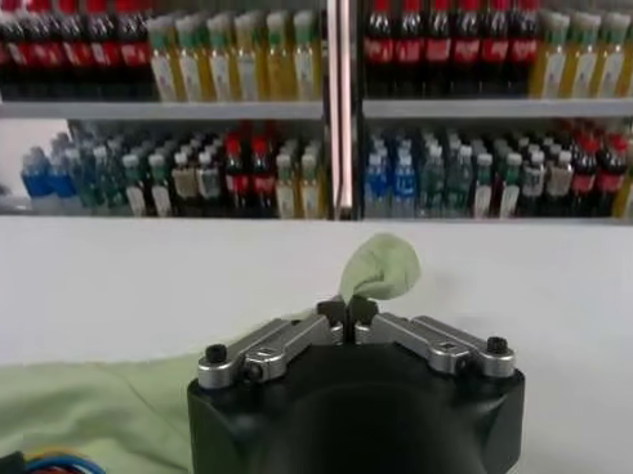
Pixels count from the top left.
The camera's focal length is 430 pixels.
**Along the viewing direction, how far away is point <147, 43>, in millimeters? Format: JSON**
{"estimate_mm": 1115}

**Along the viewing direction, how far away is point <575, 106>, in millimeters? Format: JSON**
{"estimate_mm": 1004}

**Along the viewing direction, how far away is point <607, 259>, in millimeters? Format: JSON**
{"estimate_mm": 291}

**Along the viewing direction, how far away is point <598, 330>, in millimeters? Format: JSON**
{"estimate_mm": 228}

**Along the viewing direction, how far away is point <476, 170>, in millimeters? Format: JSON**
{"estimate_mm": 1141}

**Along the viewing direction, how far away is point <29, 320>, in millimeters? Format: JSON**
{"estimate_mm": 271}

